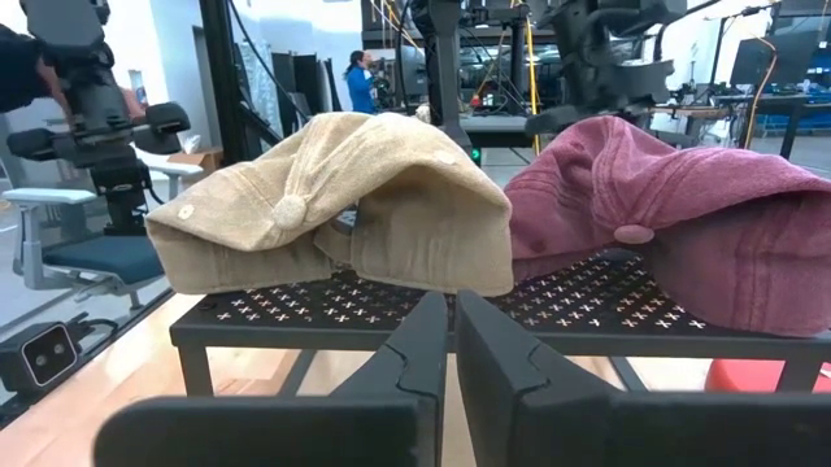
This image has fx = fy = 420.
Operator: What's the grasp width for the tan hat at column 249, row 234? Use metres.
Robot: 0.099 m
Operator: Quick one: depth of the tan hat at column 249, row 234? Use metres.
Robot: 0.212 m
